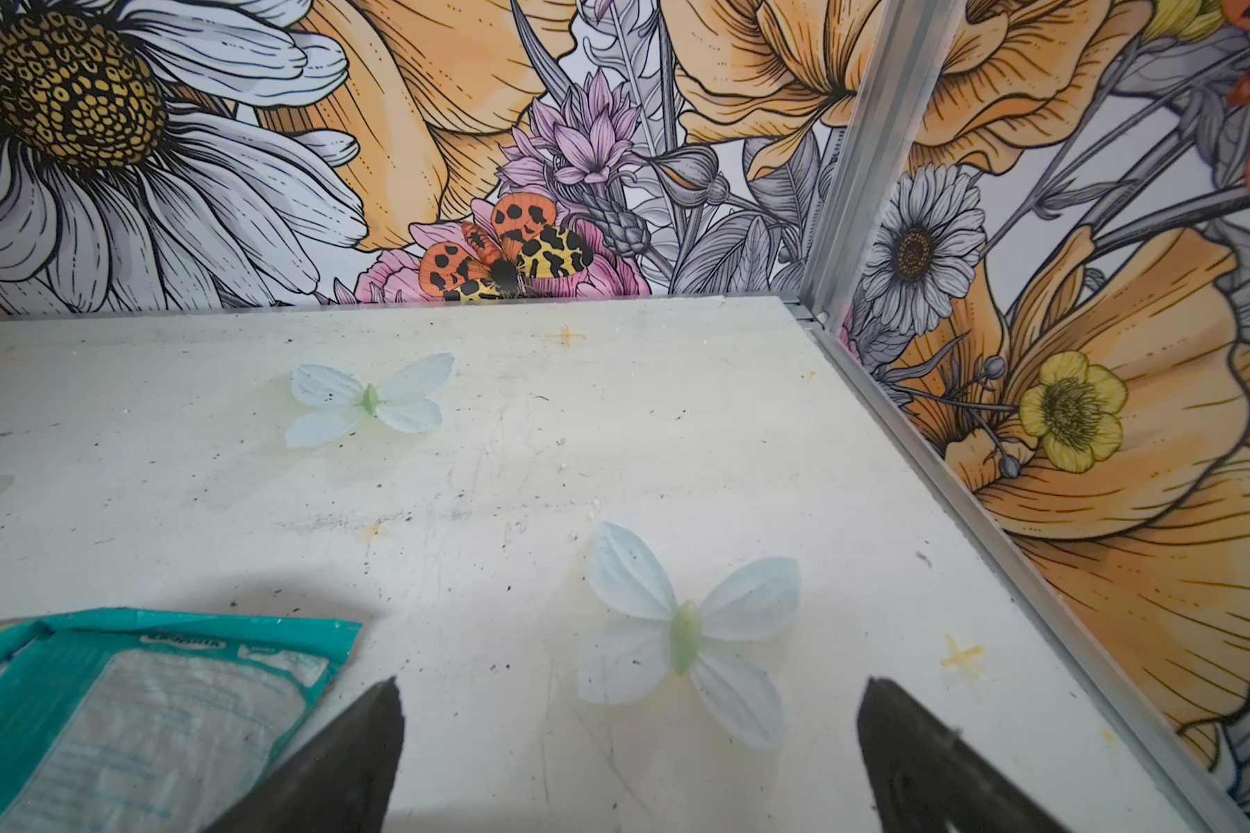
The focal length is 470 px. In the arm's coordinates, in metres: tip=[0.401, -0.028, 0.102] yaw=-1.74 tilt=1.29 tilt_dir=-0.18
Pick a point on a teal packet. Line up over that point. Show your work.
Teal packet: at (142, 713)
Spot straight below the gripper: (614, 819)
Gap right in the image ≈ -0.131 m
Gap up in the image ≈ 0.012 m
Image right, in the arm's axes = (cos(yaw), sin(yaw)) = (cos(-1.74), sin(-1.74)) = (-0.168, -0.986)
Image up, in the arm's axes = (-sin(yaw), cos(yaw)) = (0.986, -0.168)
Move = gap right × image right + gap up × image up = -0.131 × (-0.168, -0.986) + 0.012 × (0.986, -0.168) = (0.034, 0.127) m
Goal = tip + move = (0.401, -0.028) + (0.034, 0.127) = (0.435, 0.099) m
Distance to move = √(0.034² + 0.127²) = 0.131 m
Lined up before the move (within 0.02 m)? 0.131 ≥ 0.02, so no
